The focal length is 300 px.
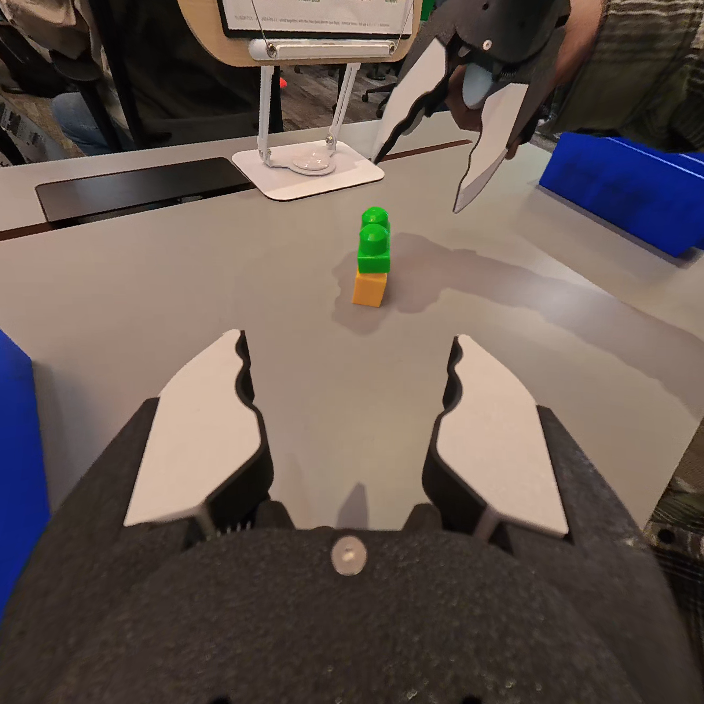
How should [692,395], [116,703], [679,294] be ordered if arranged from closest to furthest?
[116,703] < [692,395] < [679,294]

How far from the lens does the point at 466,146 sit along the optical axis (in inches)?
25.94

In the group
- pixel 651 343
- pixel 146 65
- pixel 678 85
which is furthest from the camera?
pixel 146 65

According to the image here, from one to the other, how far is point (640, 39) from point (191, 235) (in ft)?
1.462

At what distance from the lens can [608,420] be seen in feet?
0.926

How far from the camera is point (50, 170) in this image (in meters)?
0.412

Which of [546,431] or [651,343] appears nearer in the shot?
[546,431]

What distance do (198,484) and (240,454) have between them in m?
0.010

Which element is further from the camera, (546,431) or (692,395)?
(692,395)

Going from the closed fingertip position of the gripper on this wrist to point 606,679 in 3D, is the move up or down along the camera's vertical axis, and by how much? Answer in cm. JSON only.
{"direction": "down", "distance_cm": 5.2}

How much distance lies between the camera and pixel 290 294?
32.9cm

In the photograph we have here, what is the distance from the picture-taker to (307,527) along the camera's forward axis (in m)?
0.204

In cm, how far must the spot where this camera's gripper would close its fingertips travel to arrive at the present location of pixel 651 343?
41.4

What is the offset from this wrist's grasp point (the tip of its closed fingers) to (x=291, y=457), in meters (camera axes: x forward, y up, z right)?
(0.085, -0.091, -0.046)

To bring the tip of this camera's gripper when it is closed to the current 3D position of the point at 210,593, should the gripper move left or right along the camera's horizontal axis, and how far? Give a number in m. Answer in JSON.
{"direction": "left", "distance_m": 0.021}

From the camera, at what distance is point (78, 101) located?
1018 mm

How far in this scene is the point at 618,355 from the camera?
0.335m

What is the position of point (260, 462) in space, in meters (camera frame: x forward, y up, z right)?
(0.070, -0.026, -0.022)

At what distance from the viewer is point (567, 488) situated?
0.213 feet

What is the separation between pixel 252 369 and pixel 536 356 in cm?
29.6

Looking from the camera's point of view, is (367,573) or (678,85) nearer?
(367,573)

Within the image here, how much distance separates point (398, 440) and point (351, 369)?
0.078m

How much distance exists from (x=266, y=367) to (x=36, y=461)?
0.162 metres

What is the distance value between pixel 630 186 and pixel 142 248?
72.4 centimetres

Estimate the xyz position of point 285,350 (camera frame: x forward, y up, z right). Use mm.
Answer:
(286, 1, -64)

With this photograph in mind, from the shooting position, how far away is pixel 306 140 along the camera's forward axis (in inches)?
22.69

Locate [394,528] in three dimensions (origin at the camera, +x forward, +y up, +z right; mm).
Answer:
(209, -125, 30)
